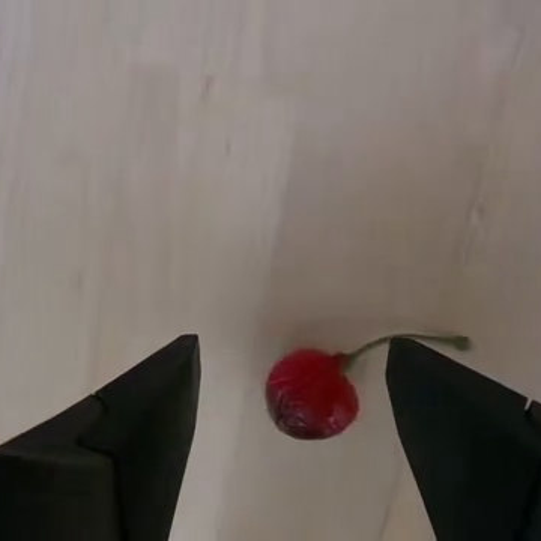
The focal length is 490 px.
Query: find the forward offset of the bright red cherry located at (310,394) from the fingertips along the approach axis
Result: 0.013 m
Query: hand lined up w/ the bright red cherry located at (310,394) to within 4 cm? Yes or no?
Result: Yes
